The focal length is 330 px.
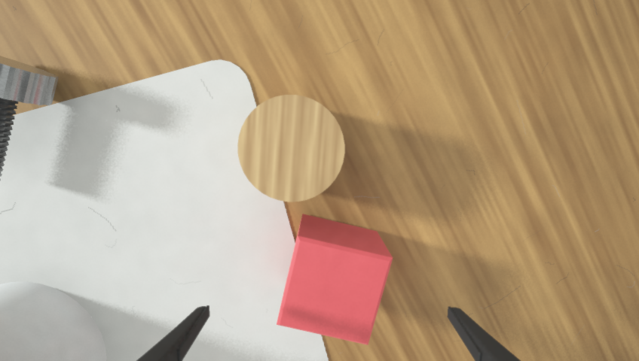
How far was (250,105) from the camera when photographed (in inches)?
6.47

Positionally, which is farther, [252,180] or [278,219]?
[278,219]

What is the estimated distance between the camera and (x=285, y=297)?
13.6 centimetres

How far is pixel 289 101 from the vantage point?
125mm

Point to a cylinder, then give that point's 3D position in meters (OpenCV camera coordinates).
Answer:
(291, 148), at (-0.011, -0.013, 0.128)

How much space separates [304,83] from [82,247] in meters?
0.15

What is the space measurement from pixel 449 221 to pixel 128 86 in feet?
0.59

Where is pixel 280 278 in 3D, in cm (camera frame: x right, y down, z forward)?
(-2.1, 5.3, 17.7)

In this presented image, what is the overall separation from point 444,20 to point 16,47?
0.21 meters

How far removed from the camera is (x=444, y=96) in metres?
0.17

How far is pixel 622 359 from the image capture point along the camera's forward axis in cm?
18.5

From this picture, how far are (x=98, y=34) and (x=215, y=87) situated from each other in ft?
0.20

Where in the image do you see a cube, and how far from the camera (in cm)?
(334, 280), 13.5 cm

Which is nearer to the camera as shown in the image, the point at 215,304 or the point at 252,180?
the point at 252,180

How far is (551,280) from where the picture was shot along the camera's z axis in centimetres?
17.8

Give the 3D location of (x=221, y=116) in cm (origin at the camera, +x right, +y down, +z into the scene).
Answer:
(-5.0, -3.3, 16.5)

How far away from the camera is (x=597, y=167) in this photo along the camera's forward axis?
170mm

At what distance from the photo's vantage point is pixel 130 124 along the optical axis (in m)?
0.17

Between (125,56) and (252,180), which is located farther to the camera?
(125,56)
